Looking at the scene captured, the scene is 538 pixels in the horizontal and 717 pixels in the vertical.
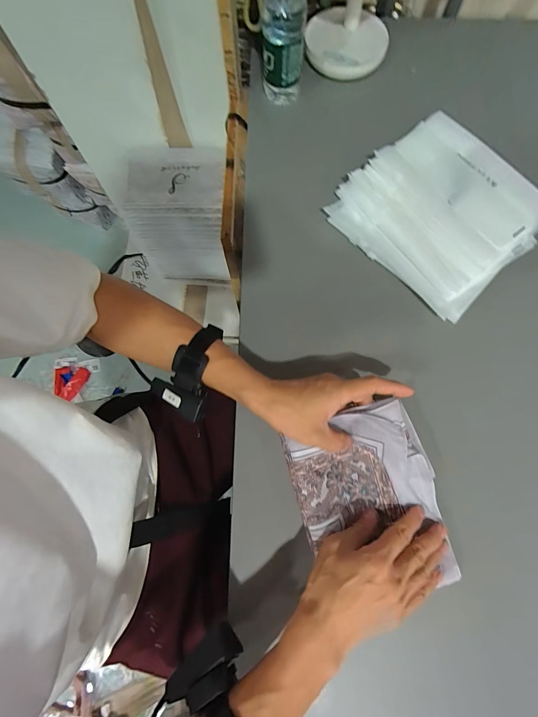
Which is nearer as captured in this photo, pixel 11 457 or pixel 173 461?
pixel 11 457

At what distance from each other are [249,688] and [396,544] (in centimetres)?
17.5

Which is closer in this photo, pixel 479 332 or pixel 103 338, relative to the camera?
pixel 103 338

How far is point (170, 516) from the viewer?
16.37 inches

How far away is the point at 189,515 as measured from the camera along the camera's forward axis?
0.42 meters

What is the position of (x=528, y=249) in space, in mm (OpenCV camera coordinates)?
(370, -154, 455)

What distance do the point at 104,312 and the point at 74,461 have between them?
5.99 inches

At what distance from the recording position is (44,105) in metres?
0.77

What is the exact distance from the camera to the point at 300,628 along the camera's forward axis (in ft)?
0.89

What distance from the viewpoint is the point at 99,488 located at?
0.34 metres

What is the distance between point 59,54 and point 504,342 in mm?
878

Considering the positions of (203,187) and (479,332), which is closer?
(479,332)

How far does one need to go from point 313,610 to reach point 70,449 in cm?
27.3

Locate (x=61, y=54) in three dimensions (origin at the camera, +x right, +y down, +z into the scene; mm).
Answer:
(-360, -529, 606)

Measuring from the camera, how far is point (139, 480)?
434 mm

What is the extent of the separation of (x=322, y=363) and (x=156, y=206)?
0.47m

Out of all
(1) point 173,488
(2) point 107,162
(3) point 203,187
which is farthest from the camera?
(2) point 107,162

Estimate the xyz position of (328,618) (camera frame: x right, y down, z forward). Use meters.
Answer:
(0.054, 0.233, 0.272)

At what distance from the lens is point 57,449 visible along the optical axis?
0.30 metres

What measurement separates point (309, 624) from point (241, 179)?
57.9 centimetres

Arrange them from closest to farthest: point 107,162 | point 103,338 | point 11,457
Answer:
point 11,457 < point 103,338 < point 107,162

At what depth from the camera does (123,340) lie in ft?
1.14

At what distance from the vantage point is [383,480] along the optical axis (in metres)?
0.35
